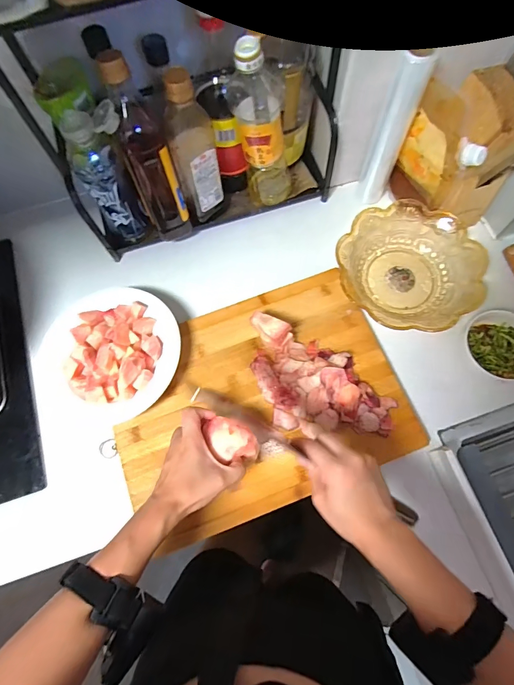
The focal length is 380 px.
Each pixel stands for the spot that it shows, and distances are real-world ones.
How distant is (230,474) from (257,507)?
11.3 centimetres

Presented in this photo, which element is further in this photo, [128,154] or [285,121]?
[285,121]

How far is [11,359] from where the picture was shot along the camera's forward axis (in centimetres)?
59.6

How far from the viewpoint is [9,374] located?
591 mm

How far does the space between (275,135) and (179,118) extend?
0.135 m

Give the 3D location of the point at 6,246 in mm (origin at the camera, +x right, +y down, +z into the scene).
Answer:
(-447, -172, 673)

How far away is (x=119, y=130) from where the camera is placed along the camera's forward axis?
478mm

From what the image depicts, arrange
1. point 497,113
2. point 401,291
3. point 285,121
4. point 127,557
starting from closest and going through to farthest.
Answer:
point 127,557 → point 497,113 → point 285,121 → point 401,291

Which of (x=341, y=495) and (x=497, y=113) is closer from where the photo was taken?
(x=341, y=495)

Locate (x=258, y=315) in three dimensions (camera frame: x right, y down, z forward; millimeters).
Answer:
(2, -40, 551)

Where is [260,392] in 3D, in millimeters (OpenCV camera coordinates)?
(6, 74, 558)

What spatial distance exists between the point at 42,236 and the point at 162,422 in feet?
1.425

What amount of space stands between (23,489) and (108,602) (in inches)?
11.35

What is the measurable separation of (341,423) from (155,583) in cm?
73.0

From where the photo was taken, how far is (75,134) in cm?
45.7

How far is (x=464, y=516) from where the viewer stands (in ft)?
1.627

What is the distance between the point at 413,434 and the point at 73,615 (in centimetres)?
44.7

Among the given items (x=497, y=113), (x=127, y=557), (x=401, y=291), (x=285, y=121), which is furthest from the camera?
(x=401, y=291)

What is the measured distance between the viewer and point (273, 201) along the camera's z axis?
66.5 centimetres

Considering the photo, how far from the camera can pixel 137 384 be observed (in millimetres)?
526

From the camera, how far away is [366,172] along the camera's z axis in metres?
0.623

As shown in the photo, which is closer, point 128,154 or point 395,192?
point 128,154

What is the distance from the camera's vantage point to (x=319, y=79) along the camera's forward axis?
551 mm
